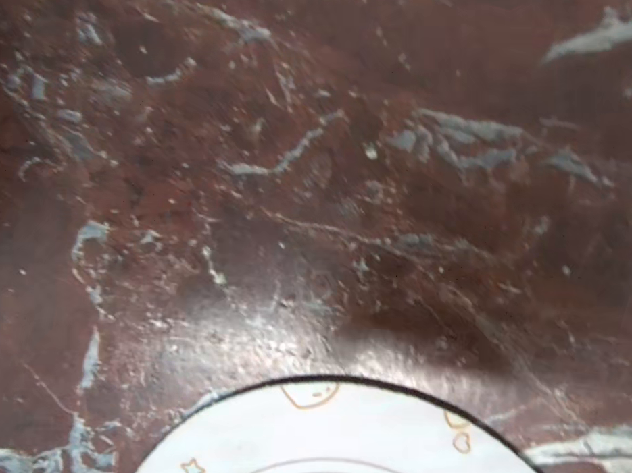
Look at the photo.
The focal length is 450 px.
Input: Checking: how far is the point at (x=566, y=2) from the point at (x=232, y=187)? Answer in cm. Number only.
Output: 10.1
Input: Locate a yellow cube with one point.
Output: not found
Input: Where in the image do you see the marble table, and how far from the camera (in cm)?
Output: (x=294, y=135), 13.3 centimeters
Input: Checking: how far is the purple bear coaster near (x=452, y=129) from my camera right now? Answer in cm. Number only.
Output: not in the image
